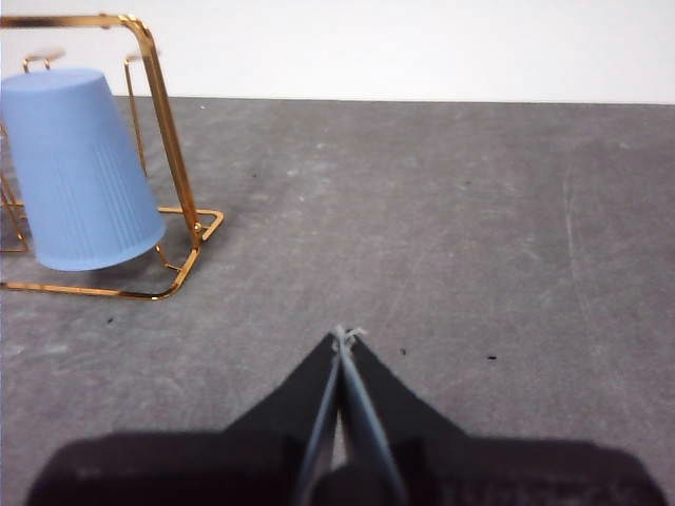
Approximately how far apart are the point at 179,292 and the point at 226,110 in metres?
0.427

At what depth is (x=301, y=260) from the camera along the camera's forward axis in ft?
1.232

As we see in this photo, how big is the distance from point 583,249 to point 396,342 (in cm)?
18.6

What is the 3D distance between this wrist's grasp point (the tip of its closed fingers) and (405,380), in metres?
0.151

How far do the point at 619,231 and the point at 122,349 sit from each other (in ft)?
1.281

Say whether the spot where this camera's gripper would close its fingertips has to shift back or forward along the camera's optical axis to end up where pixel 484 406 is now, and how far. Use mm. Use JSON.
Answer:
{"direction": "forward", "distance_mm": 123}

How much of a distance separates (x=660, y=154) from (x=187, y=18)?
651mm

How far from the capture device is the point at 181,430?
0.814 ft

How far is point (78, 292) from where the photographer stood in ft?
1.128

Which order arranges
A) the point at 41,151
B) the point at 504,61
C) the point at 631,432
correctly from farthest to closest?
the point at 504,61 → the point at 41,151 → the point at 631,432

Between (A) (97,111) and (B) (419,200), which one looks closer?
(A) (97,111)

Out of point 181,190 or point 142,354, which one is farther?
point 181,190

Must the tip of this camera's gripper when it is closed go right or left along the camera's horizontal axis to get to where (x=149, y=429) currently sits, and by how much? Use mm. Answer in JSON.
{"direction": "left", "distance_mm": 102}

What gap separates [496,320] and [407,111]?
0.445 meters

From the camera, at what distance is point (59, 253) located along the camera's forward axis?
295 millimetres

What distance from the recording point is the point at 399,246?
1.279 ft

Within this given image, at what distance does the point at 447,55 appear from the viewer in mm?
689

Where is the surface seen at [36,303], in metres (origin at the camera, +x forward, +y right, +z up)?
(0.338, -0.219, -0.037)

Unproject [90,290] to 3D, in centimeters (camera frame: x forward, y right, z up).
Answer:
(34.5, -18.5, -2.8)

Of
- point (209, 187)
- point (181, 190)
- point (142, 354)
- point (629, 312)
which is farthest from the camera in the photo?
point (209, 187)

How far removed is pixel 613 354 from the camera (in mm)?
286

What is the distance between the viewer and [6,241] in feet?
1.332

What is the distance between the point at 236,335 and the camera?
0.307 meters

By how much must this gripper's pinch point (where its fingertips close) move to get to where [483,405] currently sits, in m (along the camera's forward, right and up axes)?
(0.124, 0.074, -0.057)

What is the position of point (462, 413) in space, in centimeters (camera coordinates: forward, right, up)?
(25.3, 6.2, -8.6)

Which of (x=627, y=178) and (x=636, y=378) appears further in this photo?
(x=627, y=178)

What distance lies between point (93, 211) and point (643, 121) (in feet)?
2.137
